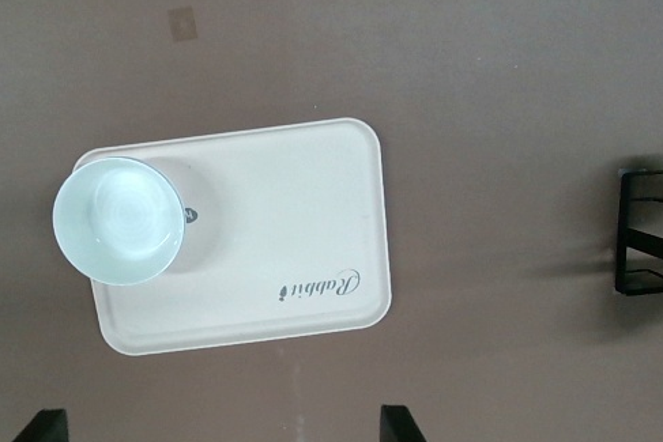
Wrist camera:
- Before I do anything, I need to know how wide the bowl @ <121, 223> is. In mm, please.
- around 117 mm
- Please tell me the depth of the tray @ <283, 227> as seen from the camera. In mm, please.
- around 541 mm
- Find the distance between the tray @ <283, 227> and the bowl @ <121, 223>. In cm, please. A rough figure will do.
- around 16 cm
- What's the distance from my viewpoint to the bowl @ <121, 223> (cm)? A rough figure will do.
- around 52 cm
